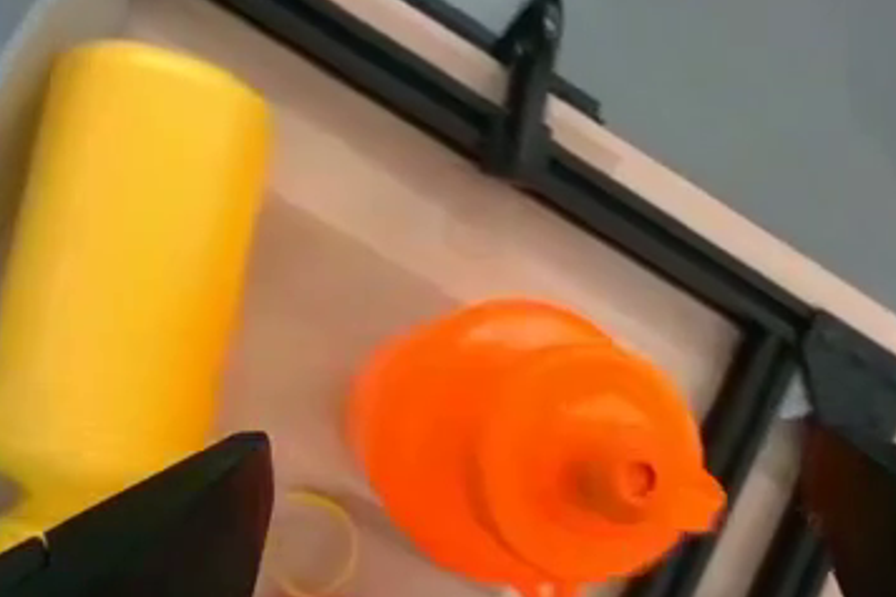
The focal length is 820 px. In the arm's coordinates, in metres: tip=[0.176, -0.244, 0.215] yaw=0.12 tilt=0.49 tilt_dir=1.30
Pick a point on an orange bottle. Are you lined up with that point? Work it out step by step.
Orange bottle: at (522, 426)
Where the gripper would land: (491, 457)
Gap right in the image: about 0.006 m
Gap up in the image: about 0.005 m
Image right, in the arm's axes = (cos(yaw), sin(yaw)) = (cos(0.12), sin(0.12)) = (0.993, 0.120)
Image up, in the arm's axes = (-sin(yaw), cos(yaw)) = (-0.120, 0.993)
Move = gap right * image right + gap up * image up = 0.006 * (0.993, 0.120) + 0.005 * (-0.120, 0.993) = (0.005, 0.006) m
Goal = tip + move = (0.176, -0.244) + (0.005, 0.006) = (0.181, -0.238) m
Distance to move = sqrt(0.005^2 + 0.006^2) = 0.008 m
Lined up (within 0.02 m)? 0.008 < 0.02, so yes
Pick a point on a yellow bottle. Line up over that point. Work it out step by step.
Yellow bottle: at (124, 273)
Where the gripper would land: (491, 457)
Gap right in the image: about -0.090 m
Gap up in the image: about 0.050 m
Image right, in the arm's axes = (cos(yaw), sin(yaw)) = (cos(0.12), sin(0.12)) = (0.993, 0.120)
Image up, in the arm's axes = (-sin(yaw), cos(yaw)) = (-0.120, 0.993)
Move = gap right * image right + gap up * image up = -0.090 * (0.993, 0.120) + 0.050 * (-0.120, 0.993) = (-0.095, 0.039) m
Goal = tip + move = (0.176, -0.244) + (-0.095, 0.039) = (0.081, -0.205) m
Distance to move = sqrt((-0.095)^2 + 0.039^2) = 0.103 m
Lined up before moving (within 0.02 m)? 0.103 >= 0.02, so no
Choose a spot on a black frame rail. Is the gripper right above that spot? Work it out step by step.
Black frame rail: at (796, 341)
Where the gripper would land: (491, 457)
Gap right in the image: about 0.169 m
Gap up in the image: about 0.039 m
Image right, in the arm's axes = (cos(yaw), sin(yaw)) = (cos(0.12), sin(0.12)) = (0.993, 0.120)
Image up, in the arm's axes = (-sin(yaw), cos(yaw)) = (-0.120, 0.993)
Move = gap right * image right + gap up * image up = 0.169 * (0.993, 0.120) + 0.039 * (-0.120, 0.993) = (0.163, 0.059) m
Goal = tip + move = (0.176, -0.244) + (0.163, 0.059) = (0.339, -0.185) m
Distance to move = sqrt(0.163^2 + 0.059^2) = 0.173 m
Lined up (within 0.02 m)? 0.173 >= 0.02, so no
